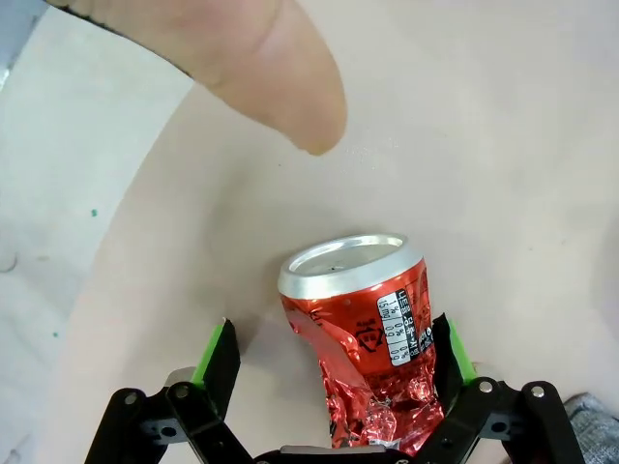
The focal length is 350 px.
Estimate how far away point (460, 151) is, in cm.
13.8
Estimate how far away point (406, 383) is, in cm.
10.4
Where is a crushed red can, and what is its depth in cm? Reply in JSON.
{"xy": [363, 338], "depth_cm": 9.7}
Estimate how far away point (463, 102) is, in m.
0.14
